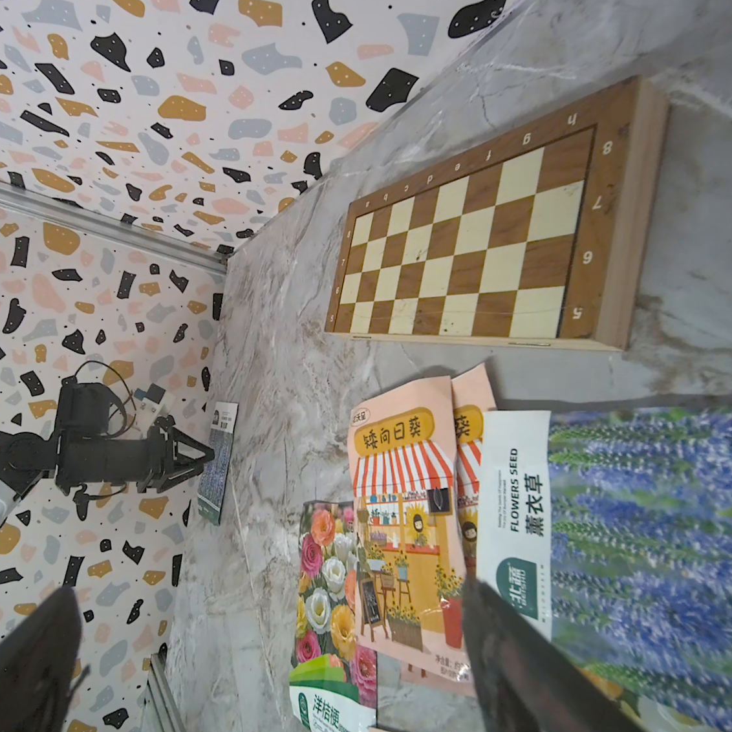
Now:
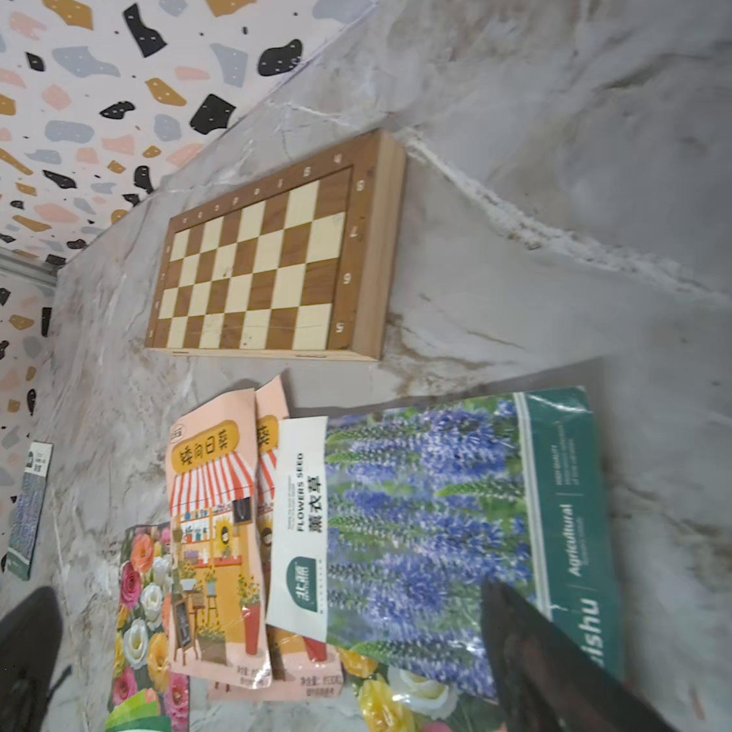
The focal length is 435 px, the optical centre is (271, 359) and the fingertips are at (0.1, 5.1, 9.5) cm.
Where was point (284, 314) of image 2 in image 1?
[497, 298]
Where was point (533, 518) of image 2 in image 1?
out of view
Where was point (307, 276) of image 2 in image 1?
[528, 256]
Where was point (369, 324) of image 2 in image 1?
[616, 309]
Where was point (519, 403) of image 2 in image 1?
out of view
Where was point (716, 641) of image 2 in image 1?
out of view
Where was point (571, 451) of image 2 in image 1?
out of view
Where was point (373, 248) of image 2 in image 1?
[624, 220]
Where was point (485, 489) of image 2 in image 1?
out of view
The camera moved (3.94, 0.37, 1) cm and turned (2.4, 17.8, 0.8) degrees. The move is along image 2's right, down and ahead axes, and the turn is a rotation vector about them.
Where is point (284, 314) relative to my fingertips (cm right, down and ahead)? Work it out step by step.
Match in image 1: (497, 298)
Lens distortion: small
Without the rotation = (497, 298) rotated by (-2.4, -17.8, -0.8) degrees = (344, 320)
Shift in x = 344 − 284 = 60 px
Pixels from centre = 344 − 271 = 73 px
Depth = (focal length × move right − pixels from centre × move ahead) ÷ shift = (435 × 3.94 − 73 × 1) ÷ 60 = (1713.9 − 73) ÷ 60 = 1640.9 ÷ 60 = 27.3 cm
Right of the camera ≈ 0.8 cm
Down from the camera ≈ -2.6 cm
Offset = (right, down, depth) − fingertips = (0.8, -2.6, 27.3) − (0.1, 5.1, 9.5) = (0.7, -7.7, 17.8) cm
Between the fingers? no
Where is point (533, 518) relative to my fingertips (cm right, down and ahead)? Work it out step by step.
Match in image 1: out of view, so can't triangulate
Estimated depth ≈ 17.2 cm
Right of the camera ≈ 10.3 cm
Down from the camera ≈ 5.9 cm
Offset = (right, down, depth) − fingertips = (10.3, 5.9, 17.2) − (0.1, 5.1, 9.5) = (10.2, 0.8, 7.7) cm
Between the fingers? no
